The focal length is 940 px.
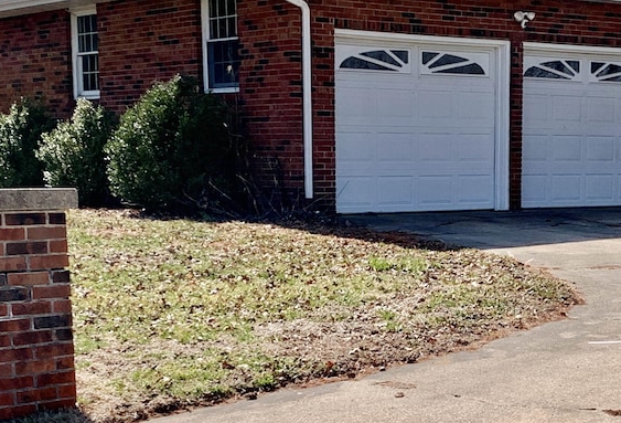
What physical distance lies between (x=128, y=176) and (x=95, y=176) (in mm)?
1382

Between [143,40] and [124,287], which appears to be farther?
[143,40]

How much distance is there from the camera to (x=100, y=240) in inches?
425

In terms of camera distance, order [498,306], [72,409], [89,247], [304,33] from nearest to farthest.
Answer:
[72,409]
[498,306]
[89,247]
[304,33]

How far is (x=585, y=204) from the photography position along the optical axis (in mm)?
15914

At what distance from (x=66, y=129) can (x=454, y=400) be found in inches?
415

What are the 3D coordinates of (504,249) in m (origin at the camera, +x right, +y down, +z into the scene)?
(2.21, 0.43, 10.60)

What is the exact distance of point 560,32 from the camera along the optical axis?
595 inches

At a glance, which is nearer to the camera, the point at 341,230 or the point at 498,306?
the point at 498,306

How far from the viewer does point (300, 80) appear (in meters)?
13.0

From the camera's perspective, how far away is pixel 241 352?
625 cm

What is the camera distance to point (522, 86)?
14920mm

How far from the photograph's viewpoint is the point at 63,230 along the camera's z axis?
5.14 m

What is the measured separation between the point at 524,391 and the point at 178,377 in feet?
6.77

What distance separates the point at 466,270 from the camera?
9.19 metres

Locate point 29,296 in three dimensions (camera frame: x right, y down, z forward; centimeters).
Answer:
(-151, 46, 504)

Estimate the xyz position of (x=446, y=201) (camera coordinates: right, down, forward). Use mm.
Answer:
(2110, -154, 14517)

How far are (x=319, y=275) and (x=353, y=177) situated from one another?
16.0ft

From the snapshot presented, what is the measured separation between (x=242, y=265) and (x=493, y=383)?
4.21m

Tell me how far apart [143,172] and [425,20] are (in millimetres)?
4734

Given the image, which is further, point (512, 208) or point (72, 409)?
point (512, 208)

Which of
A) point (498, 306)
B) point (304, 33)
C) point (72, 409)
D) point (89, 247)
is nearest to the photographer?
point (72, 409)

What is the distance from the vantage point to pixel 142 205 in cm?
1329
